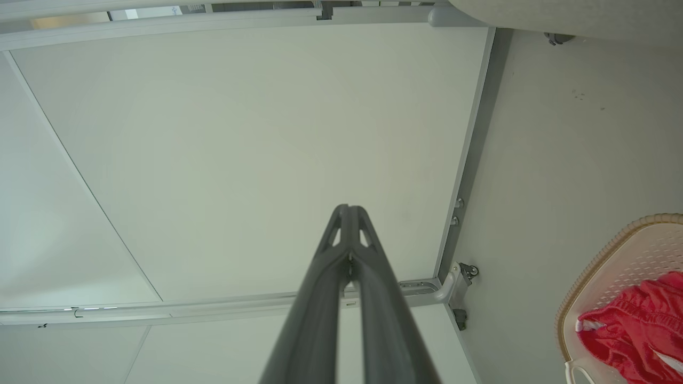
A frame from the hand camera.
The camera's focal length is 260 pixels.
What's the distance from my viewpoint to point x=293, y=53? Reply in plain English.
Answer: Point x=293, y=53 lies at roughly 64.6cm from the camera.
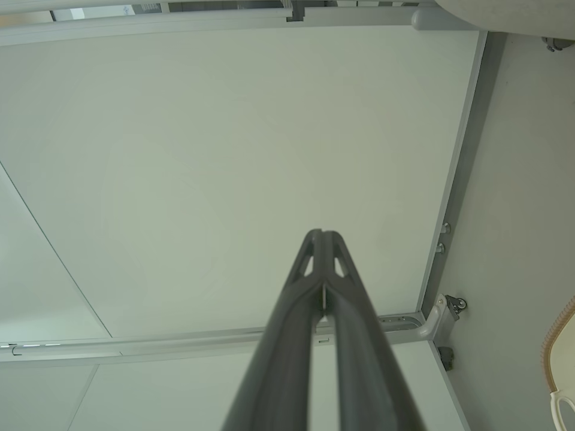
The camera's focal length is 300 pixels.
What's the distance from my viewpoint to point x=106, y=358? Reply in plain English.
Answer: Point x=106, y=358 lies at roughly 109.0cm from the camera.
